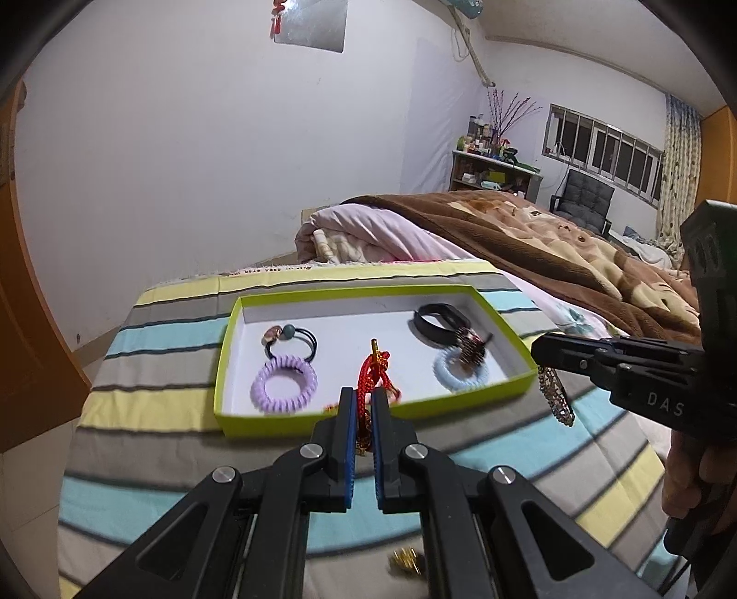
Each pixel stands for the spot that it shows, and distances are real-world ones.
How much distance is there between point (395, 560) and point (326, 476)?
0.123m

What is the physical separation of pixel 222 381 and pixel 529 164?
9.153 feet

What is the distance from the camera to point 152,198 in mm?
783

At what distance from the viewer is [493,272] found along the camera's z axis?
454mm

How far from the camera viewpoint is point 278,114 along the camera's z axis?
3.177 feet

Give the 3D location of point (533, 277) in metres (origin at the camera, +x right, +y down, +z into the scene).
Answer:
(0.406, -0.108, 0.596)

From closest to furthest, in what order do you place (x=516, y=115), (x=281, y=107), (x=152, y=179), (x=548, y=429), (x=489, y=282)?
(x=548, y=429)
(x=489, y=282)
(x=152, y=179)
(x=281, y=107)
(x=516, y=115)

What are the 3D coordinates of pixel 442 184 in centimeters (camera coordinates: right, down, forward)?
(66.4, -118.2, 216.9)

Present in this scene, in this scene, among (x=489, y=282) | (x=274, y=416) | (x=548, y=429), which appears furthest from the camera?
(x=489, y=282)

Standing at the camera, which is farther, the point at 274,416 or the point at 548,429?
the point at 548,429

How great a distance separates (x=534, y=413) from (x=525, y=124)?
108.32 inches

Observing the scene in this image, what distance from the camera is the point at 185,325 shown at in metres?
0.285

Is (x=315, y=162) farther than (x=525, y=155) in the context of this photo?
No

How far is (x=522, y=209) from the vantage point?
125.0 centimetres

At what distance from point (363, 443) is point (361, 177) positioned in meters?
1.672

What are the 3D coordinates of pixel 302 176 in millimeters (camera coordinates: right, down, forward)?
(-313, -719, 1247)

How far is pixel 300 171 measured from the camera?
1219 millimetres

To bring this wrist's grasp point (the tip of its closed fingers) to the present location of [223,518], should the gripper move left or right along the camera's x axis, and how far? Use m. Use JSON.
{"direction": "left", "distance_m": 0.033}

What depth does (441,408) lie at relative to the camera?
0.215 metres

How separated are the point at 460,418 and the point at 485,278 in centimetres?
27.8

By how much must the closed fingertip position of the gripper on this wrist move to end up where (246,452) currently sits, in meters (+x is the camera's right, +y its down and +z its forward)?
(-0.088, 0.062, 0.051)

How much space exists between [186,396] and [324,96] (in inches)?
56.96

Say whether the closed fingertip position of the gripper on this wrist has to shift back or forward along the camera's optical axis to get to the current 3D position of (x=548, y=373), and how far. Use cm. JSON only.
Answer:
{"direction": "forward", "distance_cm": 2.0}

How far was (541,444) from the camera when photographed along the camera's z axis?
0.653 feet

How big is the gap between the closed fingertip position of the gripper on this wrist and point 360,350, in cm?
15.0

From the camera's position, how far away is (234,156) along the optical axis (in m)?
0.950

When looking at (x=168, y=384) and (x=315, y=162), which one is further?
(x=315, y=162)
